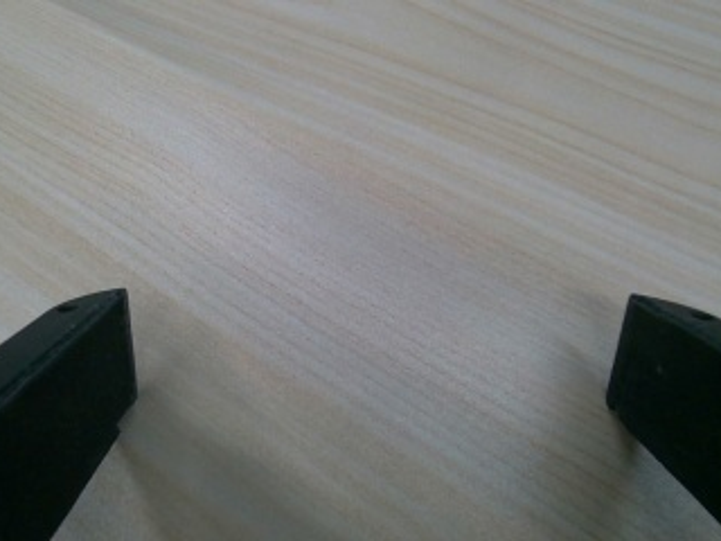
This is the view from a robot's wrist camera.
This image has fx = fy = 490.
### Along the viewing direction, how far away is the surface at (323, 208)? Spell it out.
five inches

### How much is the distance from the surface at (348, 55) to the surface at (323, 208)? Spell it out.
two inches

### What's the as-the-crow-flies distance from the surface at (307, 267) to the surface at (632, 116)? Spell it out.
four inches

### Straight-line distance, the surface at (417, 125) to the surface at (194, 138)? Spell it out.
two inches

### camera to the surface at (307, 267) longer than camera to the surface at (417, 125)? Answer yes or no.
no

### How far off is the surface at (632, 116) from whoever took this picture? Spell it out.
five inches

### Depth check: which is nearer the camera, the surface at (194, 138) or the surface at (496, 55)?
the surface at (194, 138)

